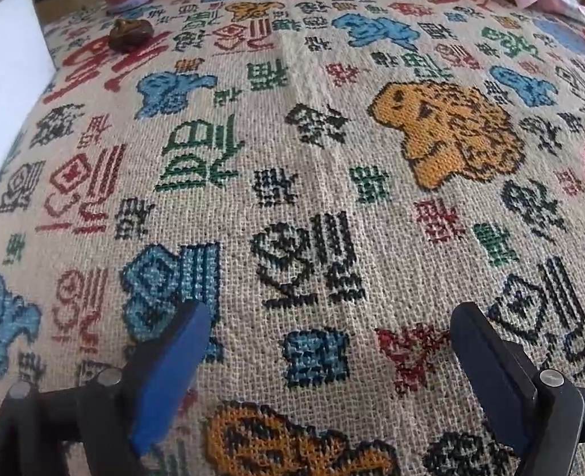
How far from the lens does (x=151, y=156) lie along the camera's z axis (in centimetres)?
17.6

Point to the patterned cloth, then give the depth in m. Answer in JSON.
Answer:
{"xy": [332, 187], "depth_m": 0.156}

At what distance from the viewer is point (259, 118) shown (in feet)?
0.62

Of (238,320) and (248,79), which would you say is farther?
(248,79)

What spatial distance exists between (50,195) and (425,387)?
206 millimetres

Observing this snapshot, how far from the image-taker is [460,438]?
9.5 centimetres

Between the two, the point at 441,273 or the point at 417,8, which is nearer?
the point at 441,273

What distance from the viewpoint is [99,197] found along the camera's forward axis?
16.3cm

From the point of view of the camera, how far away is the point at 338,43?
0.780 ft

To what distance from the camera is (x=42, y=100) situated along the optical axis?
0.751 feet

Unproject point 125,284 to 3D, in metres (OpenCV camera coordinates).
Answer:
(-0.070, 0.020, 0.135)

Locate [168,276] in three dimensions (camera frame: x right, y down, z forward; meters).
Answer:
(-0.051, 0.016, 0.136)

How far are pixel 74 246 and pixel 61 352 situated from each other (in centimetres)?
5.3

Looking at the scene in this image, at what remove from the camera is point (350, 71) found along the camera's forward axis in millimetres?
214

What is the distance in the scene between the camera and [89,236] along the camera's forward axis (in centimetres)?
15.0

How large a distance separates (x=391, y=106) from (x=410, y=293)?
0.384 feet

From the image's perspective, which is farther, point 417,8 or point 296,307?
point 417,8

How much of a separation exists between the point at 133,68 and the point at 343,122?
180 millimetres
